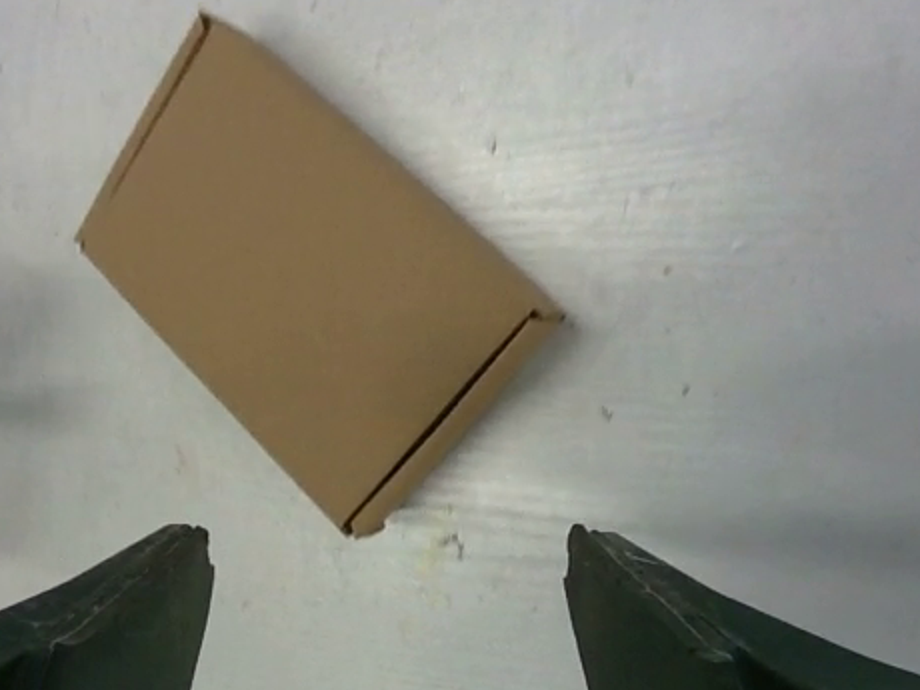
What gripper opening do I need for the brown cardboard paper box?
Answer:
84 millimetres
